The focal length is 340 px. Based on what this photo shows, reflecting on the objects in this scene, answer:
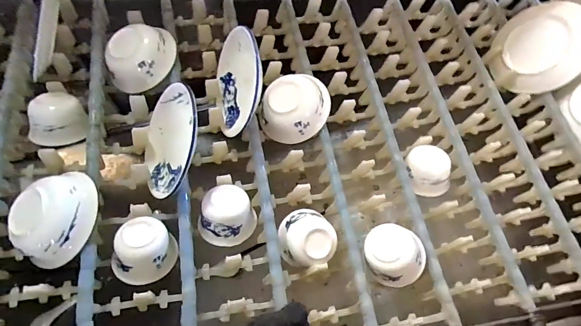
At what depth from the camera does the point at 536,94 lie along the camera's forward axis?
59.3 cm

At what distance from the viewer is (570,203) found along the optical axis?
0.540 m

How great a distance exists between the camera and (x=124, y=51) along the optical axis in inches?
19.12

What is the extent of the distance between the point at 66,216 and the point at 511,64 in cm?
71.7

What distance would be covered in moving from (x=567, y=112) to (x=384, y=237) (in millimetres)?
400

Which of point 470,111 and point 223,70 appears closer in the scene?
point 223,70

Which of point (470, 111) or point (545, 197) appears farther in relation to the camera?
point (470, 111)

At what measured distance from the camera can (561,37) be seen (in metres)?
0.548

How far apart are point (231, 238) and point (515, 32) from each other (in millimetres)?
591

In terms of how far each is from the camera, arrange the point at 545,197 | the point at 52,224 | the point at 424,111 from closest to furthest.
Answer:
the point at 52,224, the point at 545,197, the point at 424,111

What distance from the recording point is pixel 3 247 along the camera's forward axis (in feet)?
1.339

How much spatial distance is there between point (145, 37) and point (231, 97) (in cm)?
15.0

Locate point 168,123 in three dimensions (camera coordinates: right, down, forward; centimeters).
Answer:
(-17.2, -5.6, 48.3)

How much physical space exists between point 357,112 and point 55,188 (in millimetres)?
444

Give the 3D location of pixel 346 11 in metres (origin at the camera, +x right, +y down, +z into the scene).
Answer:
(0.100, -0.269, 0.607)

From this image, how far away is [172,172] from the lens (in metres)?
0.443

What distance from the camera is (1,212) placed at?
412 mm

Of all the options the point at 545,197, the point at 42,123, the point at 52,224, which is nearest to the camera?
the point at 52,224

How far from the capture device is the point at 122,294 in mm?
416

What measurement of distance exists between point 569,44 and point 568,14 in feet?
0.151

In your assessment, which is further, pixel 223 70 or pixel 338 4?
pixel 338 4

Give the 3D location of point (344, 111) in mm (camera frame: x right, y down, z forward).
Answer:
(87, -85, 558)

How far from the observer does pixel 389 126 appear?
20.82 inches
